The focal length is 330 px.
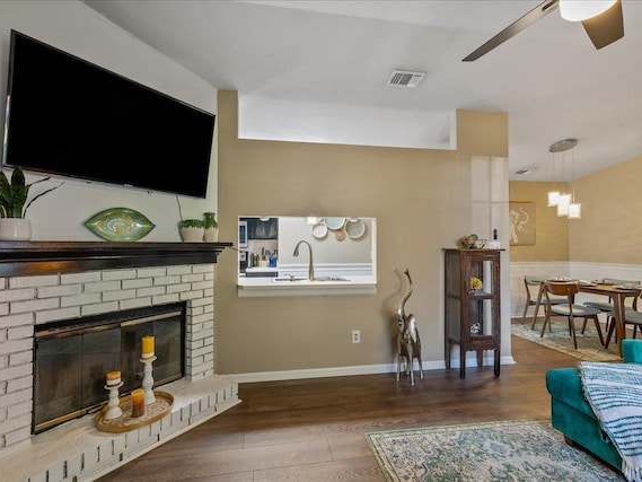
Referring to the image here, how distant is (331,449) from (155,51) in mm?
3079

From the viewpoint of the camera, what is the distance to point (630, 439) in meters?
1.69

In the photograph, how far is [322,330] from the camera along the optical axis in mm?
3227

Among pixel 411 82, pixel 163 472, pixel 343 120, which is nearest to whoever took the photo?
pixel 163 472

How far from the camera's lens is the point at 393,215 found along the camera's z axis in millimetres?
3375

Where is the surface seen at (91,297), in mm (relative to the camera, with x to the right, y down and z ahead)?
(-1471, 362, 2113)

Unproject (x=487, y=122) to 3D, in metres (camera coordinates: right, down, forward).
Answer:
(1.80, -1.28, 3.57)

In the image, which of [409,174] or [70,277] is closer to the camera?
[70,277]

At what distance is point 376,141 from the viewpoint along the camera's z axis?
13.0 feet

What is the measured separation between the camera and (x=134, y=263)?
2327 millimetres

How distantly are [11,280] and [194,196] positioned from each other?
1.30 meters

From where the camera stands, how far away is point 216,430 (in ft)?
7.46

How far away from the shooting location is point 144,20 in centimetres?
223

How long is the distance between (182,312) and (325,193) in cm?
167

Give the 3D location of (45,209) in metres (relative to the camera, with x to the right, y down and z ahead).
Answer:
(-1.63, -0.19, 1.95)

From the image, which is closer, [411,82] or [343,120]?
[411,82]

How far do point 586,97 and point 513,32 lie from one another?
2.39m

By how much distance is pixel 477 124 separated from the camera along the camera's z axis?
3.55 metres

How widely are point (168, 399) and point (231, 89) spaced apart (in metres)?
2.65

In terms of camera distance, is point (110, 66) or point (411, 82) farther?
point (411, 82)

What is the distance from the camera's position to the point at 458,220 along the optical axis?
3518 millimetres

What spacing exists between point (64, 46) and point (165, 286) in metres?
1.67

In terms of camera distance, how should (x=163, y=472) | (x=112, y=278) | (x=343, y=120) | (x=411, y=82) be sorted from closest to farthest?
(x=163, y=472) → (x=112, y=278) → (x=411, y=82) → (x=343, y=120)
